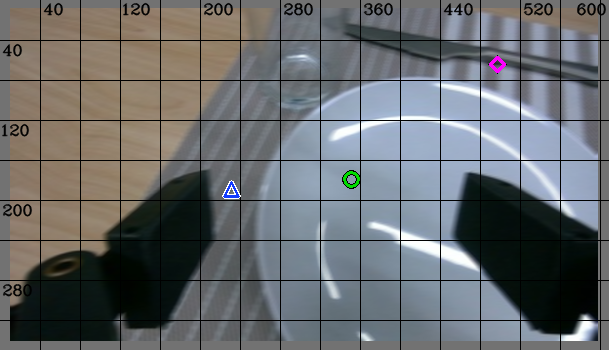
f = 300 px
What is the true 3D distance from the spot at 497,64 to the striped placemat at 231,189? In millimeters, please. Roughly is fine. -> About 222 millimeters, straight-line.
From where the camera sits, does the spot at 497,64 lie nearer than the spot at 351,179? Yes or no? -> no
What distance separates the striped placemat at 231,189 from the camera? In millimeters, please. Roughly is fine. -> Depth: 186 millimeters.
